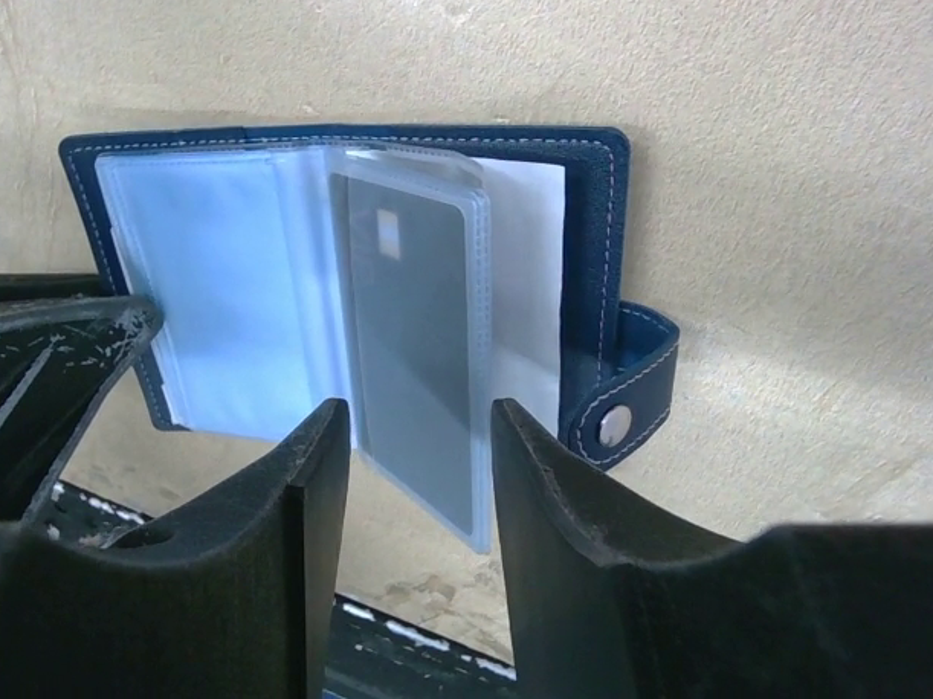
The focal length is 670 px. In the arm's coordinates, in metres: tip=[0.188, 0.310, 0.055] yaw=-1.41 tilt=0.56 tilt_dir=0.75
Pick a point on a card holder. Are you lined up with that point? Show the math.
Card holder: at (374, 264)
Going straight down, the gripper lands at: (436, 386)
Error right in the image ≈ -0.020 m
Error up in the image ≈ 0.024 m
Image right, in the arm's axes = (cos(yaw), sin(yaw)) = (cos(-1.41), sin(-1.41)) = (0.160, -0.987)
Image up, in the arm's axes = (-sin(yaw), cos(yaw)) = (0.987, 0.160)
Move = error right × image right + error up × image up = -0.020 × (0.160, -0.987) + 0.024 × (0.987, 0.160) = (0.020, 0.024) m
Goal = tip + move = (0.188, 0.310) + (0.020, 0.024) = (0.208, 0.334) m
Distance to move = √(0.020² + 0.024²) = 0.031 m
Lined up (within 0.02 m)? 0.031 ≥ 0.02, so no
